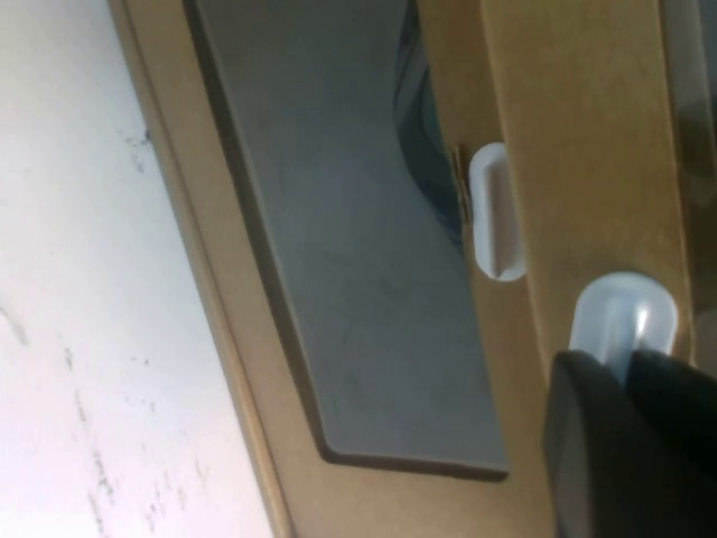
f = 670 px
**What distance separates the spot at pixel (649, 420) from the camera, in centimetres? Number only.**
9.2

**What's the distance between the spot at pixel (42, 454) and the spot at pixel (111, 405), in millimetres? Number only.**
26

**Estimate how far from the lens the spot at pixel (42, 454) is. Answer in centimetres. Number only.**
19.6

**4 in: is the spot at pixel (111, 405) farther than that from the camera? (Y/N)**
Y.

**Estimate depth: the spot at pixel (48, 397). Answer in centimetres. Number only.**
19.9

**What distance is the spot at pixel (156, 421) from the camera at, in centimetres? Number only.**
23.2

